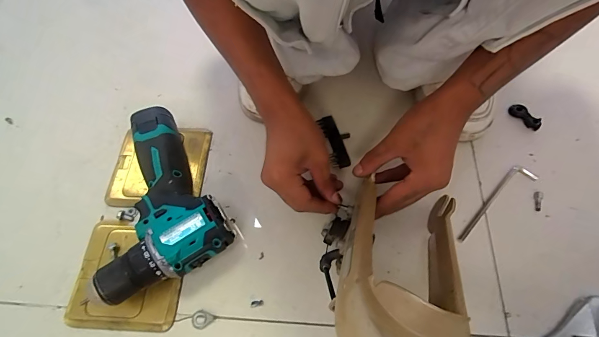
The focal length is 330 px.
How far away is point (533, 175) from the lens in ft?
1.376

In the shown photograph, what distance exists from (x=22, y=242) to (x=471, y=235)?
0.538 metres

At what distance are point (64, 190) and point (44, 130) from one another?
0.597 ft

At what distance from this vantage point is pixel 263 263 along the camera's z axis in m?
0.383

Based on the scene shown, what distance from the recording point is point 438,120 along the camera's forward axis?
315 mm

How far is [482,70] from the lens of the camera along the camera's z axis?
12.14 inches

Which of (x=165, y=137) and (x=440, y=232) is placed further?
(x=165, y=137)

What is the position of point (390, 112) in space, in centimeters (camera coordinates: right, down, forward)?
(12.8, -7.8, 46.7)

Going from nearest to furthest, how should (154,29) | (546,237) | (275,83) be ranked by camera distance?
1. (275,83)
2. (546,237)
3. (154,29)

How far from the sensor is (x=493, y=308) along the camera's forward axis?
351 millimetres

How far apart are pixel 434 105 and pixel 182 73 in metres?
0.377

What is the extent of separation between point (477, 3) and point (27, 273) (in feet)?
1.803

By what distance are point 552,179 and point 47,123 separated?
0.756m

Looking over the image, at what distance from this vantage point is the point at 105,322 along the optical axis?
0.354 m

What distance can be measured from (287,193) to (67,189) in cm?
31.4

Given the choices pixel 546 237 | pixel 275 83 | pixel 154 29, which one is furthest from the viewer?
pixel 154 29

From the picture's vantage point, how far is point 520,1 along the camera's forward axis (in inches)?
9.24

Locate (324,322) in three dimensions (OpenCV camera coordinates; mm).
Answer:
(27, 165, 353)

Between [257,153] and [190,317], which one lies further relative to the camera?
[257,153]

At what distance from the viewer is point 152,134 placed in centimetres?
39.8

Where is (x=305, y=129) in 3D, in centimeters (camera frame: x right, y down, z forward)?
(0.6, -4.0, 33.8)

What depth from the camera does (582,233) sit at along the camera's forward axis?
1.254 feet

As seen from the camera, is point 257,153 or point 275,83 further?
point 257,153
